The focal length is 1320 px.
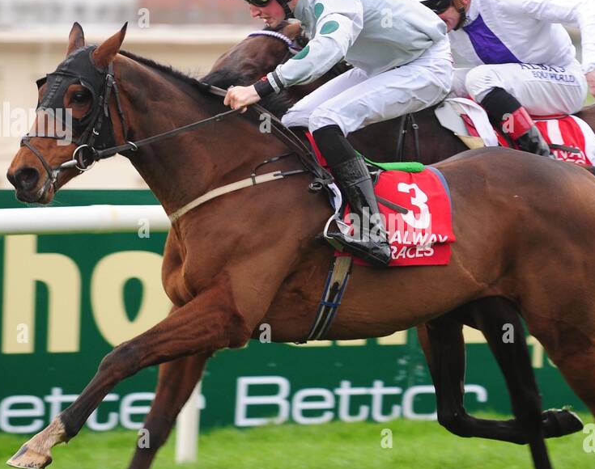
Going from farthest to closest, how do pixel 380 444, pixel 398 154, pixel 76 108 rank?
pixel 380 444, pixel 398 154, pixel 76 108

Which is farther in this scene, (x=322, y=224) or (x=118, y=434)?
(x=118, y=434)

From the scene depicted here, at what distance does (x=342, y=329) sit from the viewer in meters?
4.63

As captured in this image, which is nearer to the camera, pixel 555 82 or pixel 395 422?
pixel 555 82

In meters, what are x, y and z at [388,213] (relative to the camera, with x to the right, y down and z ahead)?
(0.31, -0.07, 4.48)

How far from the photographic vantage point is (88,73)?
4.32 meters

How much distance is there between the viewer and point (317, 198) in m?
4.57

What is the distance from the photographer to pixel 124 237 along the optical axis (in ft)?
20.6

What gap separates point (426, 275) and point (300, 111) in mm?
778

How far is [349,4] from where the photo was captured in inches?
177

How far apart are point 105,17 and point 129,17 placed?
160 centimetres

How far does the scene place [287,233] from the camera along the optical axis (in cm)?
449

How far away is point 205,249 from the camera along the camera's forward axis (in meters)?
4.45

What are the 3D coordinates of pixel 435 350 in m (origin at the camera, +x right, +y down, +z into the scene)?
(0.56, 0.47, 5.33)

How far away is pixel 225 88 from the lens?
4.86 meters

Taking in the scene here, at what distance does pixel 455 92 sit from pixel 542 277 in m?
1.03

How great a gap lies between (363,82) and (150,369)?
207cm

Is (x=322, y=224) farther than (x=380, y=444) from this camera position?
No

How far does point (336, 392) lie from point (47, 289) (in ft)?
4.80

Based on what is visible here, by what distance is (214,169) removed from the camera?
4549 millimetres

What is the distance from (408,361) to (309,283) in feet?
6.68

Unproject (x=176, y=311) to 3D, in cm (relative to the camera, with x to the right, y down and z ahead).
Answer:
(-40, 26, 441)

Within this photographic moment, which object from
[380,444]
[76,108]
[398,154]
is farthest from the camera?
[380,444]
